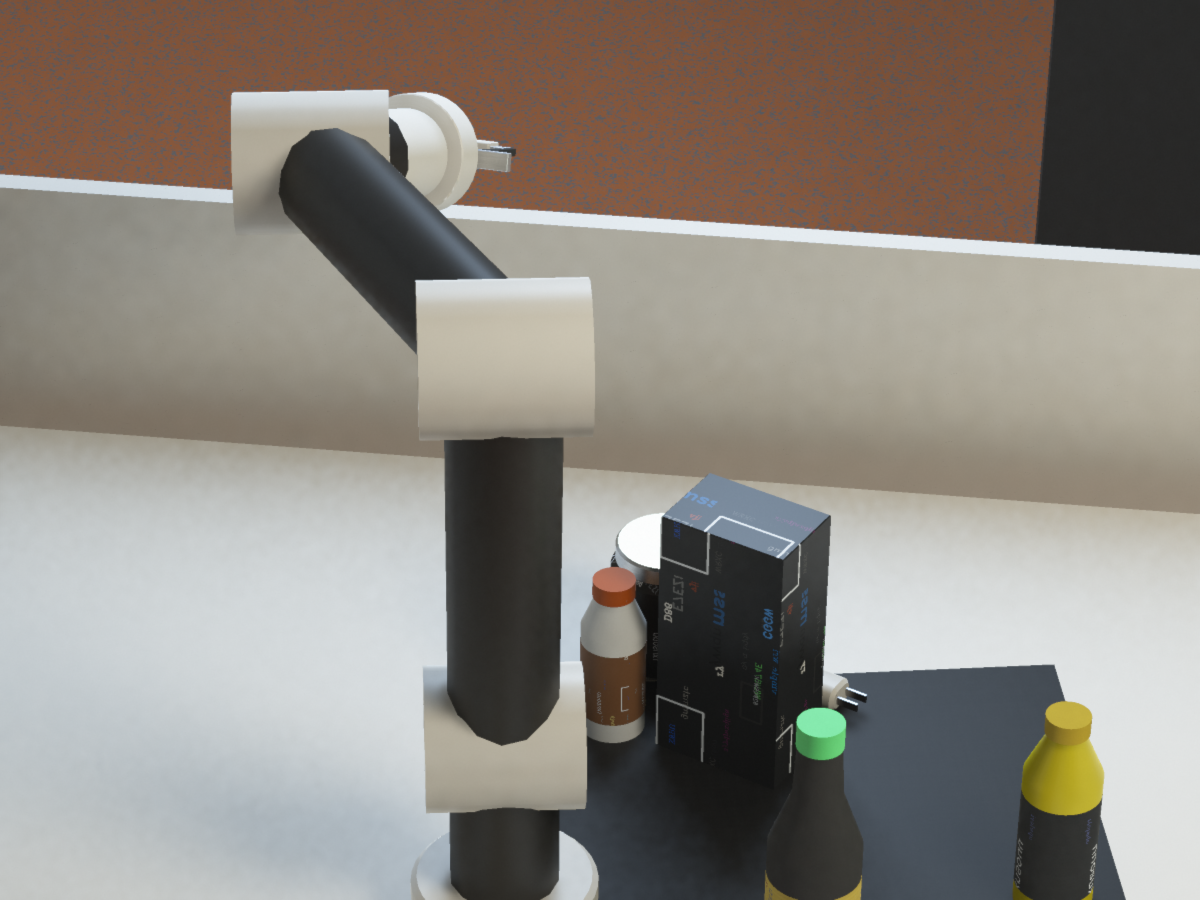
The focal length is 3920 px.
The distance from the camera to the bottle at pixel column 614, row 658 comes out to two hundred seventy centimetres.
From the viewpoint of this photo, the surface at column 609, row 607 is two hundred sixty-nine centimetres away.
The box at pixel column 740, row 626 has a depth from the camera of two hundred sixty-four centimetres.
The distance between the lens and the surface at column 612, row 683 is two hundred seventy-one centimetres.
The depth of the surface at column 757, row 239 minus the depth of the surface at column 538, row 781 comes out to fifty centimetres.
